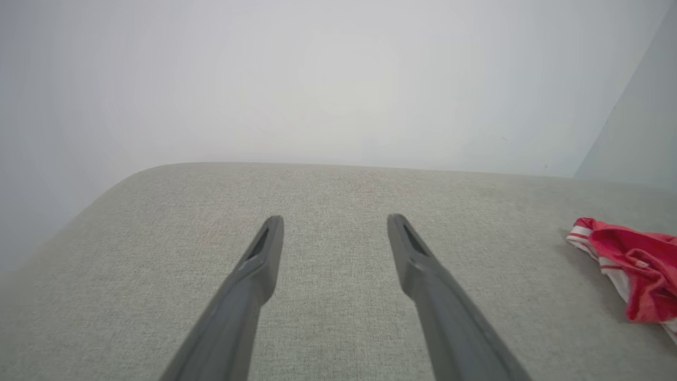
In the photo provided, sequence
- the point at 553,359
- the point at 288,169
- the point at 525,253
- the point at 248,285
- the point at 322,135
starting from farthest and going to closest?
the point at 322,135, the point at 288,169, the point at 525,253, the point at 553,359, the point at 248,285

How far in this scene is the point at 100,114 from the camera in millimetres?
548

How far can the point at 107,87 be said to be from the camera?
20.54 inches

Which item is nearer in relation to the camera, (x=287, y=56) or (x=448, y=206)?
(x=448, y=206)

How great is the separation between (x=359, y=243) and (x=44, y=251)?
1.140 ft

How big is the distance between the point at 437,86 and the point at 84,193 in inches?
35.01

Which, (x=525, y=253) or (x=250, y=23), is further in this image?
(x=250, y=23)

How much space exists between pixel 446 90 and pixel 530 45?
19.0 centimetres

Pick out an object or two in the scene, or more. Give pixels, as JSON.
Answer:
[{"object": "garment", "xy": [629, 264]}]

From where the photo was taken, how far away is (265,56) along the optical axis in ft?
1.686

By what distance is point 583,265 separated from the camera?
265 mm

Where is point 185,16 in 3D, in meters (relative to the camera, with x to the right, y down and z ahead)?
(-0.272, -0.297, 0.462)

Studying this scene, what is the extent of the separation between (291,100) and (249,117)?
0.099m

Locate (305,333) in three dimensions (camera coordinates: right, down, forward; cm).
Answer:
(-2.4, 11.5, 19.7)

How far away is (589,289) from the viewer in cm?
24.0

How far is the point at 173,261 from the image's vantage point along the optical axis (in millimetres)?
254

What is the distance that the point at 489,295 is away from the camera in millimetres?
230

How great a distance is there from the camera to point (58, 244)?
0.926ft
